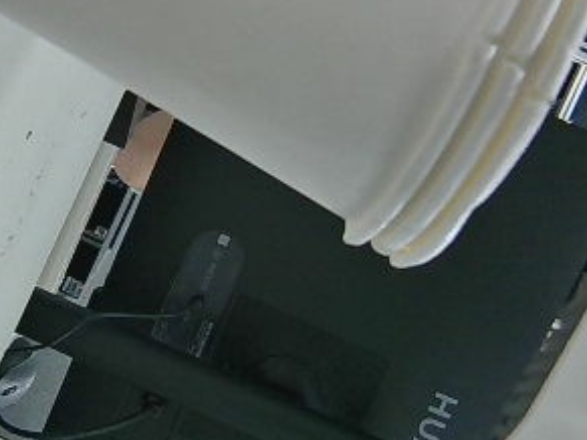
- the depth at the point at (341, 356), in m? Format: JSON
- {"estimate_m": 0.709}
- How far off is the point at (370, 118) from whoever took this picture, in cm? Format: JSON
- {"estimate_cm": 16.4}
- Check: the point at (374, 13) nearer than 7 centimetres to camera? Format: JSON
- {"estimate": false}
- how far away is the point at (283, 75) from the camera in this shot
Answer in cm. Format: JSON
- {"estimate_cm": 16.6}
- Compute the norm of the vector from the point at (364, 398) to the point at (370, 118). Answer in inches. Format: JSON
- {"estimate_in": 22.3}
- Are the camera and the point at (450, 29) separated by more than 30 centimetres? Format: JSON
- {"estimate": false}
